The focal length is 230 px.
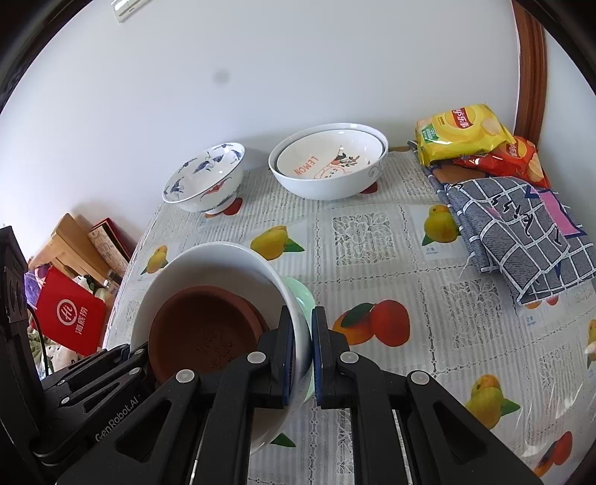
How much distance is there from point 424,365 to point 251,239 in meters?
0.286

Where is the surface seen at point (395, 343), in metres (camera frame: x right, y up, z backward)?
(0.096, -0.091, -0.210)

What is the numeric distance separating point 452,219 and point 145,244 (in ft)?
1.936

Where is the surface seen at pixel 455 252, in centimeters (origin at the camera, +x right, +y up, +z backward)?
(19.8, 0.3, -25.0)

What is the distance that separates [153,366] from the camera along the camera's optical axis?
3.84 inches

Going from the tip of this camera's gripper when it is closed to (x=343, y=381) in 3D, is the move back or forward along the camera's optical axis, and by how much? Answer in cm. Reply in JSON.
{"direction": "back", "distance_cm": 5.9}

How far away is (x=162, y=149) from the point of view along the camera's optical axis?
43.6 cm

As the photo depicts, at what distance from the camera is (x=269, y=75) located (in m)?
0.332

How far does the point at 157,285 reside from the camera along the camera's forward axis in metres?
0.132

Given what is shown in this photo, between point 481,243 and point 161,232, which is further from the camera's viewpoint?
point 161,232

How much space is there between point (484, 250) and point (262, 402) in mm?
279

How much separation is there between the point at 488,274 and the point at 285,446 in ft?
0.994

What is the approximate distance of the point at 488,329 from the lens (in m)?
0.183

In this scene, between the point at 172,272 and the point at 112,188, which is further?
the point at 112,188

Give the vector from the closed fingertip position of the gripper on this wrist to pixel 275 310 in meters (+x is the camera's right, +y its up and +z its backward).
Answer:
(-0.016, 0.006, 0.005)

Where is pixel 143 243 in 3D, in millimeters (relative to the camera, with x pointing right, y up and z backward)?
(-364, 27, -436)

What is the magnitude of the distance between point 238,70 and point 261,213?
0.290 m

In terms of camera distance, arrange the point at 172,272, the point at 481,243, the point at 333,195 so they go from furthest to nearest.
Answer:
the point at 333,195 > the point at 481,243 > the point at 172,272

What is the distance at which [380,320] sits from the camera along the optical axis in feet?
0.752

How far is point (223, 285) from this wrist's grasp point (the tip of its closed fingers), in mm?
57

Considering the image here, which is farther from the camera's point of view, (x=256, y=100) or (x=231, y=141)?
(x=231, y=141)

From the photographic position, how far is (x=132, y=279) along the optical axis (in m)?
0.374

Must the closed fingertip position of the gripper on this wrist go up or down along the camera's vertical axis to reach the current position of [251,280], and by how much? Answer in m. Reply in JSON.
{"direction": "up", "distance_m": 0.022}

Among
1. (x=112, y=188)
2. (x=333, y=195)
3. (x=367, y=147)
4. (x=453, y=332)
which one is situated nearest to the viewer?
(x=453, y=332)

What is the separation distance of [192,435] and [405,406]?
70mm

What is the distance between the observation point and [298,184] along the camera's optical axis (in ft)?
1.007

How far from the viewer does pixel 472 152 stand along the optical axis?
274mm
